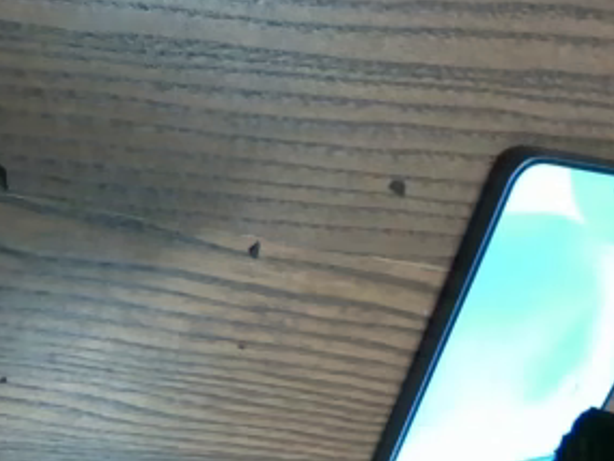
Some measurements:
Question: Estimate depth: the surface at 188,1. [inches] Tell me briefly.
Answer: The surface at 188,1 appears at a camera distance of 6.0 inches.

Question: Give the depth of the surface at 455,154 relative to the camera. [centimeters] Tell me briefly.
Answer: The range from the camera to the surface at 455,154 is 20.0 centimeters.

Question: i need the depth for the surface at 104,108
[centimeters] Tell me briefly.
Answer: The z-distance from the camera to the surface at 104,108 is 15.5 centimeters.

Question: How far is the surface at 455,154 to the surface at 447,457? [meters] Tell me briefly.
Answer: distance from the surface at 455,154 to the surface at 447,457 is roughly 0.106 meters

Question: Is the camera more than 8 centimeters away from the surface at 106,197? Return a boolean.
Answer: true

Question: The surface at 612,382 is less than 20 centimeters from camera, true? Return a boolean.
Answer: false

